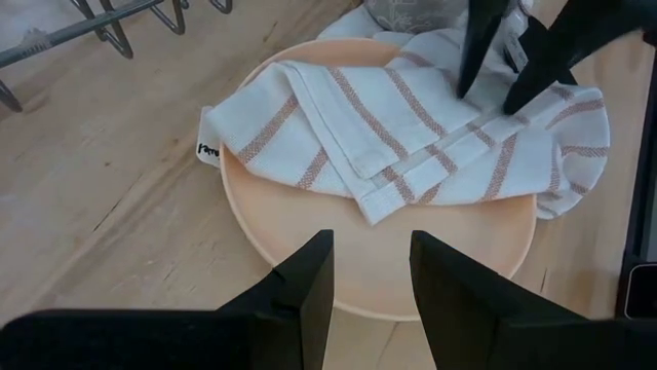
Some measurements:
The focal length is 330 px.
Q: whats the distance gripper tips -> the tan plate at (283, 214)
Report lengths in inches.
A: approx. 3.9 inches
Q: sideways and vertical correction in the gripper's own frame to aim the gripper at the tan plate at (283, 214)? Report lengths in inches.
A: left: 1.5 inches, then down: 1.1 inches
